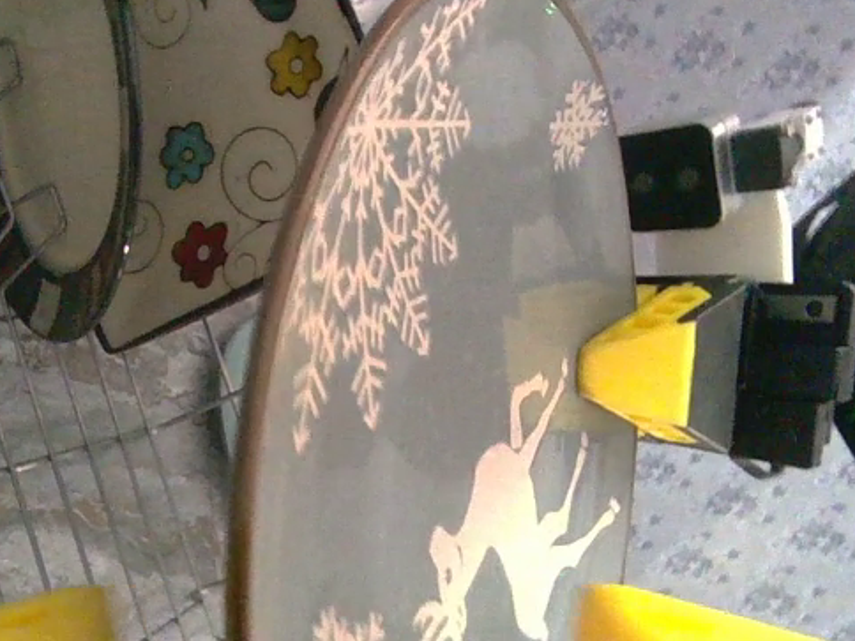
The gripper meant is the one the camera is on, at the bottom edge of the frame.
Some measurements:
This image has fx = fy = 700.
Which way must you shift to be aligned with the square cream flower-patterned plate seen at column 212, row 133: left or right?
Left
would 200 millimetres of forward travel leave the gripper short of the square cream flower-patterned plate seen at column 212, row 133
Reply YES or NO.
YES
